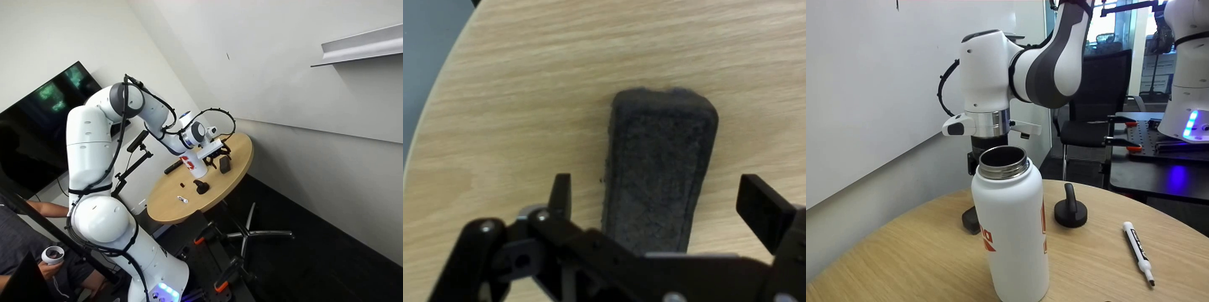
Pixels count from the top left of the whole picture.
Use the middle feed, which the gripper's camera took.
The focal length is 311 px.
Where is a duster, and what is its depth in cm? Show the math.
Pixel: (656, 166)
Endpoints: (605, 163), (704, 177)
Span in pixels = √((704 − 605)² + (177 − 163)²) = 100 px
Physical span ≈ 5.1 cm
Depth = focal length × physical span ÷ span in pixels = 311 × 5.1 ÷ 100 = 15.9 cm
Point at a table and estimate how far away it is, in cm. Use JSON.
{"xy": [470, 125], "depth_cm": 16.9}
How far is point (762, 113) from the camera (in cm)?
16.7
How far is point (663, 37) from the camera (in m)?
0.15
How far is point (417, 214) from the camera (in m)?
0.20
